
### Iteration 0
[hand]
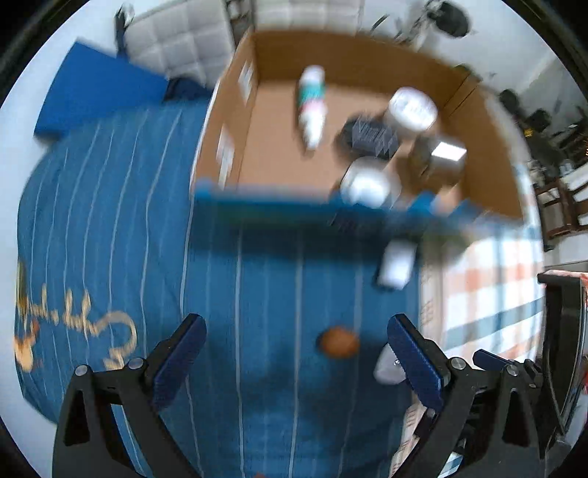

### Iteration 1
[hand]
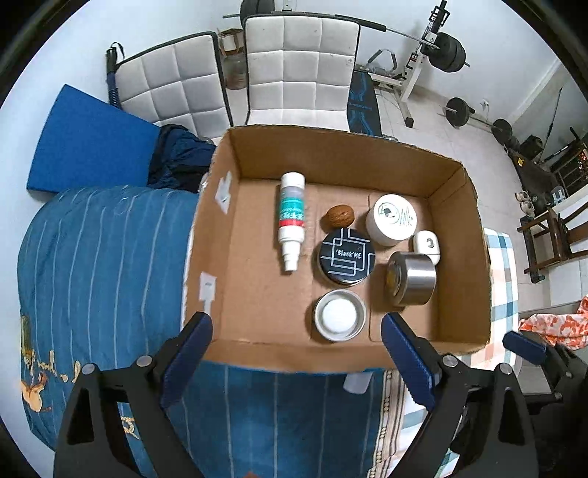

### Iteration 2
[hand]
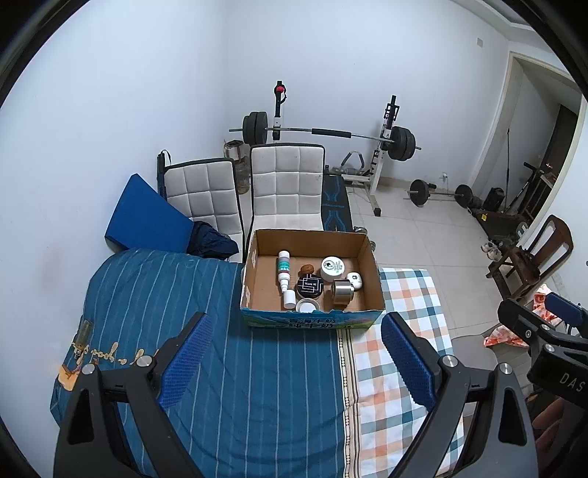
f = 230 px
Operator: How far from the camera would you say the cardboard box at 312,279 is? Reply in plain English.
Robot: 0.62 m from the camera.
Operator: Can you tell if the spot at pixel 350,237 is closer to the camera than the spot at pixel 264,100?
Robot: yep
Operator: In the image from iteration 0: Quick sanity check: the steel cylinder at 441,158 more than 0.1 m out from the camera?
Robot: yep
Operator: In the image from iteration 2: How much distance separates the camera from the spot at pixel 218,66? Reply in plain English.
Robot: I'd say 1.27 m.
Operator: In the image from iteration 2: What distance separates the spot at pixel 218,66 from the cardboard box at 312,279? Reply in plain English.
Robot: I'd say 1.79 m.
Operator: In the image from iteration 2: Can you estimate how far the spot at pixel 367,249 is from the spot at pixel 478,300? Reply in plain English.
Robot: 1.61 m or so.
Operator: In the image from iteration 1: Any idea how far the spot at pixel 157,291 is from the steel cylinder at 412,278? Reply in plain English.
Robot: Just about 0.33 m.
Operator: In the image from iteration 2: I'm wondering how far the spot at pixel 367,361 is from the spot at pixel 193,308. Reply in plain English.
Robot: It comes to 0.48 m.
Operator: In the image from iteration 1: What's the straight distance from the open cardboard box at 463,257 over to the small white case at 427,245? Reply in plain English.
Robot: approx 0.06 m
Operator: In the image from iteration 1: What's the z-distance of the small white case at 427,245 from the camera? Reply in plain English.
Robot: 0.29 m from the camera.
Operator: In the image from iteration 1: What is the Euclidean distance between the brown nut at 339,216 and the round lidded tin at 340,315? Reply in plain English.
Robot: Straight line: 0.13 m.
